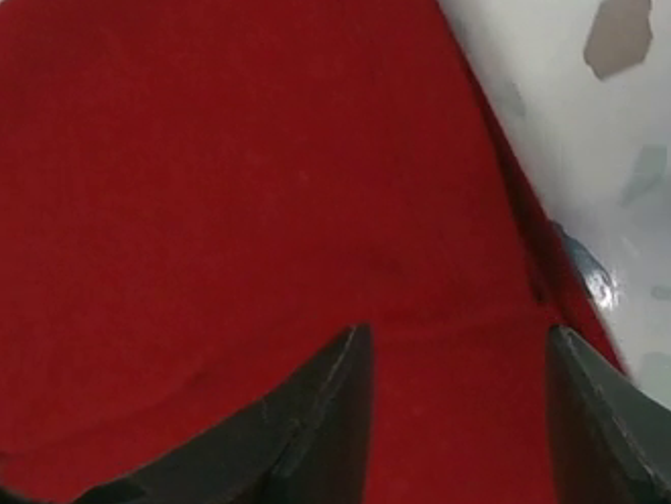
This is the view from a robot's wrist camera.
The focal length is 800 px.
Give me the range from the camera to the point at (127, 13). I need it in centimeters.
Approx. 20.5 centimeters
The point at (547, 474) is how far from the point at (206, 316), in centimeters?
Approx. 10.4 centimeters
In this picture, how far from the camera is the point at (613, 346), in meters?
Approx. 0.176 meters
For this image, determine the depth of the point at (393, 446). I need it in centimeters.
Approx. 22.0 centimeters
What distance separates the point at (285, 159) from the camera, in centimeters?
Approx. 20.1 centimeters
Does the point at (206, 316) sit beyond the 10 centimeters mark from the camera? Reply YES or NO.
YES
